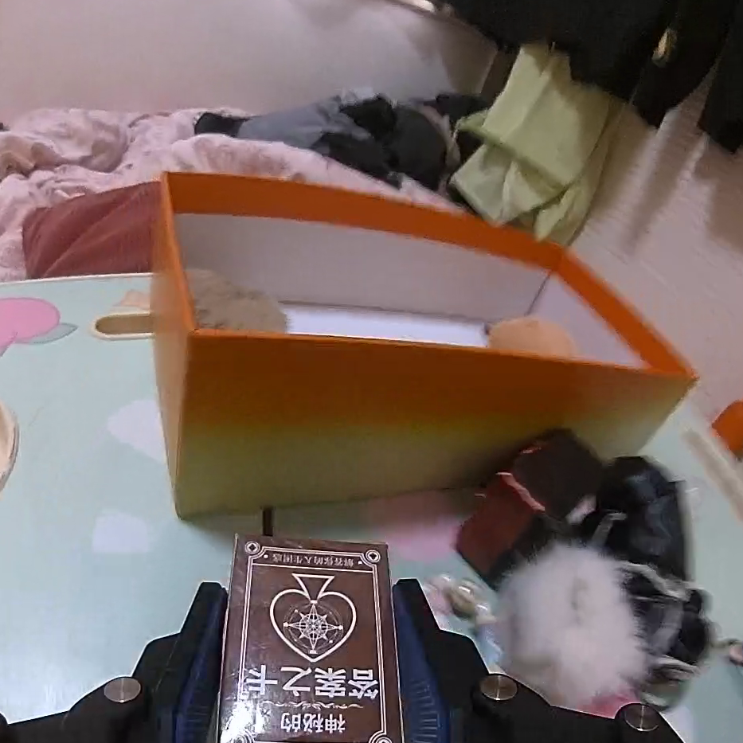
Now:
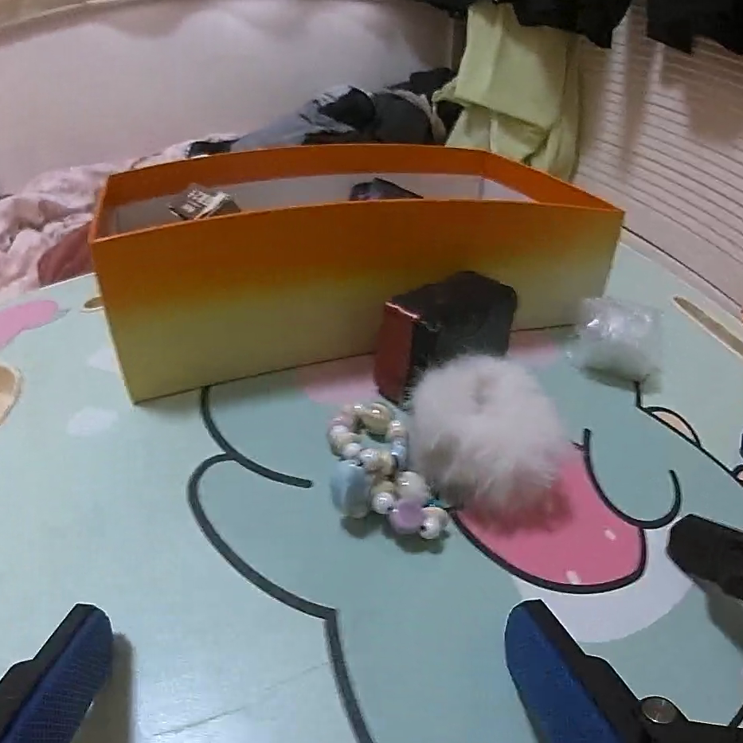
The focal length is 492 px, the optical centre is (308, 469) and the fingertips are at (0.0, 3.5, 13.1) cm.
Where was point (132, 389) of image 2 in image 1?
[180, 499]
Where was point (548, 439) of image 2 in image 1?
[627, 660]
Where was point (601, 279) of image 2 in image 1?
[651, 432]
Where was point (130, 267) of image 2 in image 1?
[233, 377]
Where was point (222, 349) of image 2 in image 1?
[300, 474]
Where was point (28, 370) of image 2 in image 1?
[25, 416]
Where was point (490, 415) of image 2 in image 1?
[586, 628]
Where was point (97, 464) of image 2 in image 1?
[137, 607]
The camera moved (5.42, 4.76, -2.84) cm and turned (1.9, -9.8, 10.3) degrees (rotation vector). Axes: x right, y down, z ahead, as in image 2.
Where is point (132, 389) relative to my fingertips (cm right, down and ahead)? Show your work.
Match in image 1: (180, 499)
Lens distortion: small
Corrected for the turn = (180, 499) rotated by (-1.9, 9.8, -10.3) degrees = (275, 529)
Shift in x = 275 - 132 = 143 px
Pixels from centre = 275 - 308 = -33 px
Depth = (focal length × move right - pixels from centre × move ahead) / shift = (492 × 5.42 - (-33) × (-2.84)) / 143 = (2666.64 - 93.72) / 143 = 2572.92 / 143 = 18.0 cm
Right of the camera ≈ -6.8 cm
Down from the camera ≈ -3.1 cm
From the fingertips = (right, down, depth) - fingertips = (-6.8, -3.1, 18.0) - (0.0, 3.5, 13.1) = (-6.8, -6.6, 4.9) cm
Would closing now pinch that exact spot? no
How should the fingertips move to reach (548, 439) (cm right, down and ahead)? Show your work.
Match in image 1: (627, 660)
Lens distortion: too large to triangulate
Estimated depth ≈ 12.1 cm
Right of the camera ≈ 6.4 cm
Down from the camera ≈ -0.8 cm
From the fingertips = (right, down, depth) - fingertips = (6.4, -0.8, 12.1) - (0.0, 3.5, 13.1) = (6.4, -4.3, -1.0) cm
Would closing now pinch that exact spot? no
